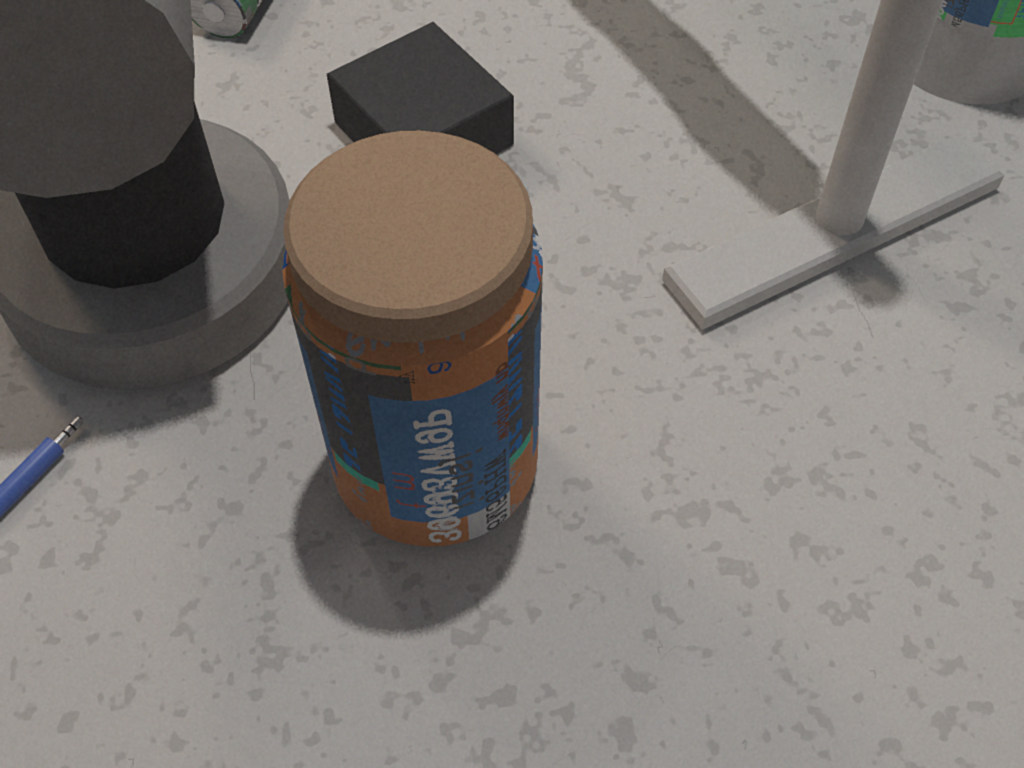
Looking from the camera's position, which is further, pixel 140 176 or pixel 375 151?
pixel 140 176

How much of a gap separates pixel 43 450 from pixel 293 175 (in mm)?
170

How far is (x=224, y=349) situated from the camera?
1.573 feet

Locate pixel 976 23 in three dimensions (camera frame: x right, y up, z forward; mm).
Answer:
(207, 160, 535)

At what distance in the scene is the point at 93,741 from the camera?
404 mm

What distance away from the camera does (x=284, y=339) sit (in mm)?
496

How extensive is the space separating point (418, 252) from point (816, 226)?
236 millimetres

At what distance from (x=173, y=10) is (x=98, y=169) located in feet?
0.21

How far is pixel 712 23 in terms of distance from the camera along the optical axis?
60.4 cm

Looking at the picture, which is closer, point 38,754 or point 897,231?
point 38,754

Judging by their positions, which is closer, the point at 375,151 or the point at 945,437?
the point at 375,151

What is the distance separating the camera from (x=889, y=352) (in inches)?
19.33

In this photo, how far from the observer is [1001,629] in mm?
424

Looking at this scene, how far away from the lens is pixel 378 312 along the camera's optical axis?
0.33 meters

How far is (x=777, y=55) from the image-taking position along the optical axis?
23.26 inches

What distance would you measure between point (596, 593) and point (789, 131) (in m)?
0.25

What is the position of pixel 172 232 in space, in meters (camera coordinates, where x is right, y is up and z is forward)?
(-0.128, 0.057, 0.456)
